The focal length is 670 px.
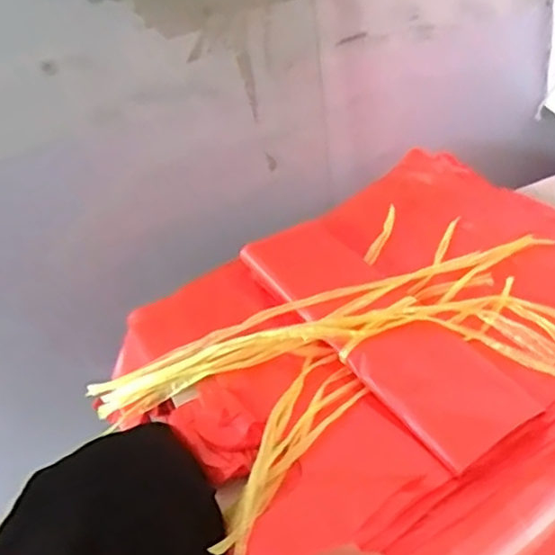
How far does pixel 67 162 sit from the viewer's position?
76.9 centimetres

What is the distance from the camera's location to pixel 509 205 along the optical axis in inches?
31.84

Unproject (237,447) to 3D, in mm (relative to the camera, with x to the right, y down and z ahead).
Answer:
(-37, 155, 606)

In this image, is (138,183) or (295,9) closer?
(295,9)

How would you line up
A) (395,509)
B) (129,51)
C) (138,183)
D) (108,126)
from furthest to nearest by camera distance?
1. (138,183)
2. (108,126)
3. (129,51)
4. (395,509)

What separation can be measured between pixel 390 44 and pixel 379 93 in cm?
5.6

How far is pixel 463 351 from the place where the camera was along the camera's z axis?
65.3cm

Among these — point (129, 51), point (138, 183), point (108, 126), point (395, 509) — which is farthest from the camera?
point (138, 183)

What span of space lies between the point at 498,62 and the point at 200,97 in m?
0.402

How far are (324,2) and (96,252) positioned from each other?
0.405 meters

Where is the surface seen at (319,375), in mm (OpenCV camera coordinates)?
(42, 98, 659)

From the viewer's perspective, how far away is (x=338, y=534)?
535mm

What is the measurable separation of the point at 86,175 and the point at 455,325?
438 millimetres

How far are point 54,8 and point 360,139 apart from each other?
36.3 cm

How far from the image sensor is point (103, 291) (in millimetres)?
939

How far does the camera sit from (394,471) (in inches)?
22.57

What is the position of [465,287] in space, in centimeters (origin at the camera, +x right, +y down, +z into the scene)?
(20.5, 1.0, 71.5)

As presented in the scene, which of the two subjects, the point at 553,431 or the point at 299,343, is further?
the point at 299,343

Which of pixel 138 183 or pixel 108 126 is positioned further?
pixel 138 183

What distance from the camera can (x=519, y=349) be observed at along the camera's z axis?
2.141 feet

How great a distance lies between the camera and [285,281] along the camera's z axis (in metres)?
0.768

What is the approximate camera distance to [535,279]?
69.9 cm

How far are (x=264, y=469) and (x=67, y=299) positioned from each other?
448 mm
